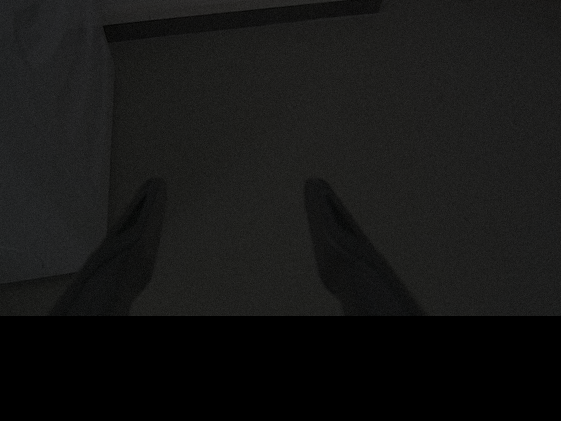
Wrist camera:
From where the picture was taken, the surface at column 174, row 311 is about 43.7 centimeters away.
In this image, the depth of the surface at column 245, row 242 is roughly 51.1 centimeters.
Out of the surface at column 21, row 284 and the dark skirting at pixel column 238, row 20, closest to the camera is the surface at column 21, row 284.
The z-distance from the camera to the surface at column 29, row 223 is 31.7 centimeters.
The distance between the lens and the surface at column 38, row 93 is 30.7 centimeters.
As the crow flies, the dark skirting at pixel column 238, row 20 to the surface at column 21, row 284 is 71.3 centimeters.
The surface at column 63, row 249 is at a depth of 37.0 centimeters.
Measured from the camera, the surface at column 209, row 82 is 74.2 centimeters away.
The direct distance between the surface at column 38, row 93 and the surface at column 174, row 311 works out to 30.7 centimeters.
